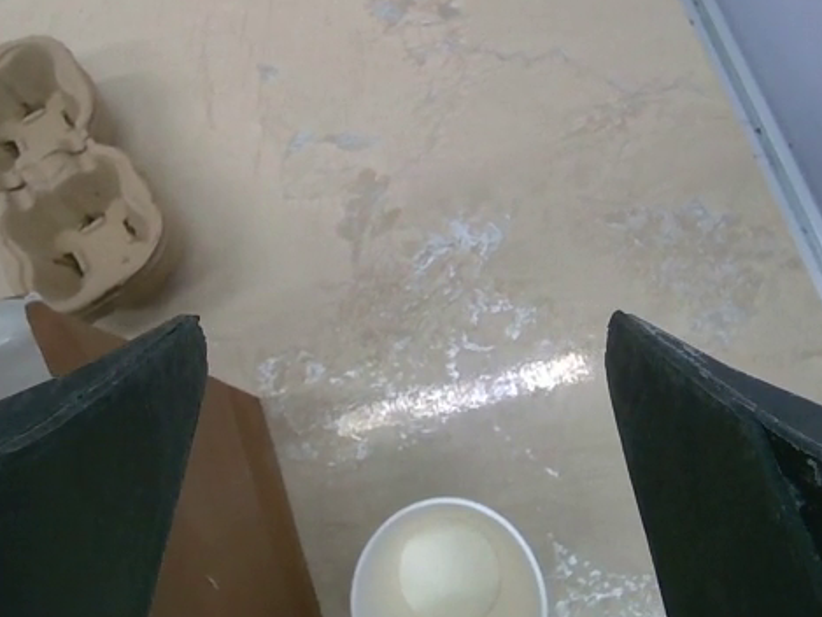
If I wanted my jaws lined up with the lidless cup seen at <449, 582>, how far would I slide sideways (mm)?

25 right

Would moving the gripper 60 millimetres in its pointing direction leave it still before the lidless cup seen at <449, 582>? Write 1 for yes and 0 for no.

0

